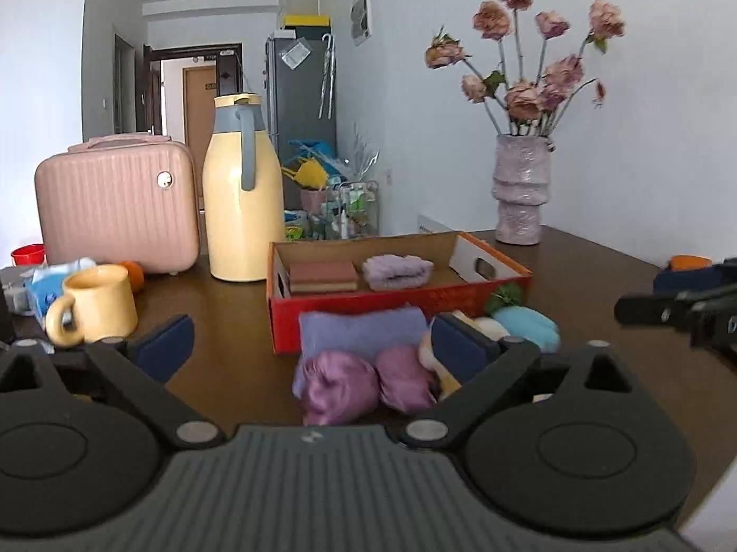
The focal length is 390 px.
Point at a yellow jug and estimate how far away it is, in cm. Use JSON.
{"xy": [242, 196], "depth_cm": 61.3}
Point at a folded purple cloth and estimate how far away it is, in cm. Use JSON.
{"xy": [361, 329], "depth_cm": 37.8}
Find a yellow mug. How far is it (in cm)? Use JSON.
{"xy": [98, 302], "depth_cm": 42.6}
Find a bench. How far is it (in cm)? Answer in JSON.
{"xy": [221, 342], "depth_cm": 45.8}
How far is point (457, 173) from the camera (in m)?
1.46
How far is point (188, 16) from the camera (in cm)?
420.5
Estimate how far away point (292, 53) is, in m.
3.03
